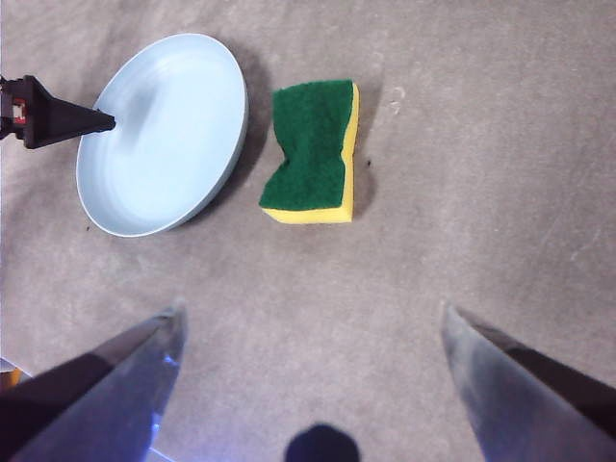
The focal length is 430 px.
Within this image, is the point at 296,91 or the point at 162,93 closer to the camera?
the point at 296,91

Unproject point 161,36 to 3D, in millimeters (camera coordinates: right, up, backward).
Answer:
(-167, 210, -473)

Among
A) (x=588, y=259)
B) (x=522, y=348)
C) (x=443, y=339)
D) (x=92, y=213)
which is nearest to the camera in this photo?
(x=522, y=348)

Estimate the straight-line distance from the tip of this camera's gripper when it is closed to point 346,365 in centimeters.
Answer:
17.6

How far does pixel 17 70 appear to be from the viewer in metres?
0.597

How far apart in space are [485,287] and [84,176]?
39.2 centimetres

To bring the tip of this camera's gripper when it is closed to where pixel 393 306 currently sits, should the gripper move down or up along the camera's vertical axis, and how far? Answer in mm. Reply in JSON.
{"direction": "down", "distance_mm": 26}

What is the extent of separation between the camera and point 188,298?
370mm

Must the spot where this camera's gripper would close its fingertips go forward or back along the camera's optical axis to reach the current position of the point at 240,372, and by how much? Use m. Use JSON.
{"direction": "back", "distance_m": 0.038}

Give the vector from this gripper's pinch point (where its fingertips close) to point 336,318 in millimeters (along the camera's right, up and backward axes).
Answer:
(15, -37, -173)

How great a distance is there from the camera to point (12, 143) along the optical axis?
55.5 centimetres

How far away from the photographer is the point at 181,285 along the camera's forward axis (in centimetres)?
37.7

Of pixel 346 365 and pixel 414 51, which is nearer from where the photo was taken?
pixel 346 365

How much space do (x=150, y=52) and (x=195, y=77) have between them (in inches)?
2.53

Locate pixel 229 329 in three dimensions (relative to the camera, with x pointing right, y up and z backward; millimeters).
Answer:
(-68, -79, -344)

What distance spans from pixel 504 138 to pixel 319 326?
0.589 ft

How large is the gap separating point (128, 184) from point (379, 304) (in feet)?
0.925

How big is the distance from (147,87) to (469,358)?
1.481 feet

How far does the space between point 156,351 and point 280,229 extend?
26.0 cm

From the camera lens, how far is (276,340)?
32.4 cm

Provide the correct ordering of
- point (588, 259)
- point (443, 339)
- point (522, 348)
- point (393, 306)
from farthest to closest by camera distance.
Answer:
1. point (393, 306)
2. point (588, 259)
3. point (443, 339)
4. point (522, 348)

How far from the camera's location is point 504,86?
11.56 inches

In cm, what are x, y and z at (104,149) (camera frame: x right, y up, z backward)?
(-22.0, 8.4, -45.5)

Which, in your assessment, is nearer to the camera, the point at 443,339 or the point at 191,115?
the point at 443,339

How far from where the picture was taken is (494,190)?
280 millimetres

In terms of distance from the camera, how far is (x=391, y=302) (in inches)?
11.50

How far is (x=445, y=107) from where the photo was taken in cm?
30.9
